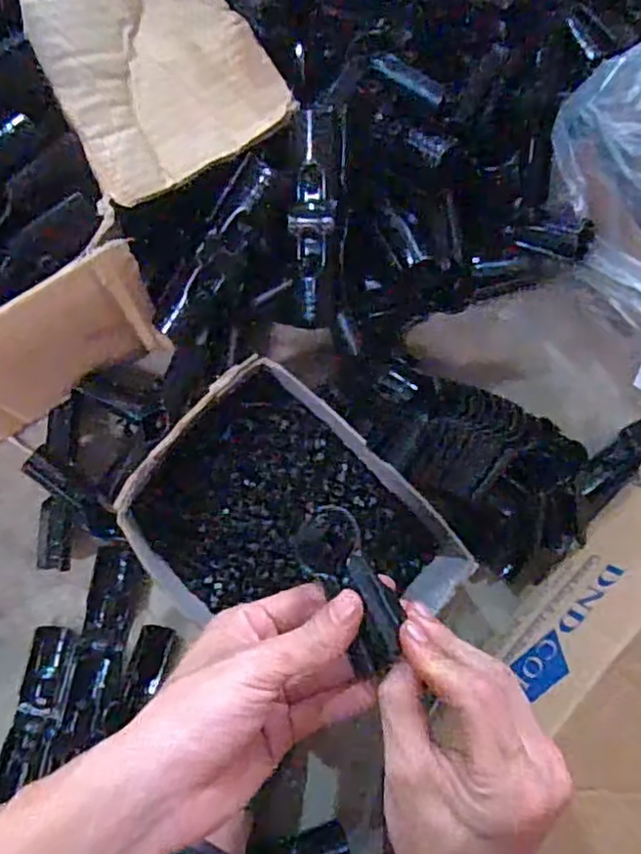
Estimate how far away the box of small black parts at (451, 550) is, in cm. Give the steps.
Endpoints: (208, 388), (440, 613)
Actual size ≈ 22.4 cm
Size in the image = √((440 − 208)² + (613 − 388)²) = 323 px
Focal length ≈ 660 px
Depth = focal length × actual size / size in the image = 660 × 22.4 / 323 = 45.8 cm
